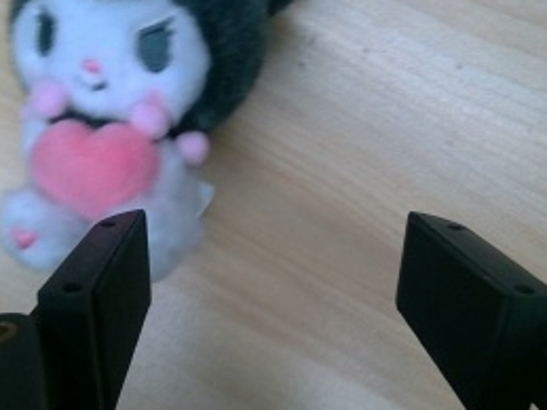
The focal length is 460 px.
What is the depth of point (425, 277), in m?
0.093
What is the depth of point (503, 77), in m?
0.159
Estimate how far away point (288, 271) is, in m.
0.165
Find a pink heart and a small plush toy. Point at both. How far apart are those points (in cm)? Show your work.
Pink heart: pixel (93, 168), depth ≈ 11.1 cm
Small plush toy: pixel (138, 45), depth ≈ 11.3 cm
Offset across the image ≈ 3.2 cm
Depth offset = 11.3 - 11.1 = 0.2 cm
Straight-line distance = √(offset across the image² + depth offset²) = √(3.2² + 0.2²) = 3.2 cm
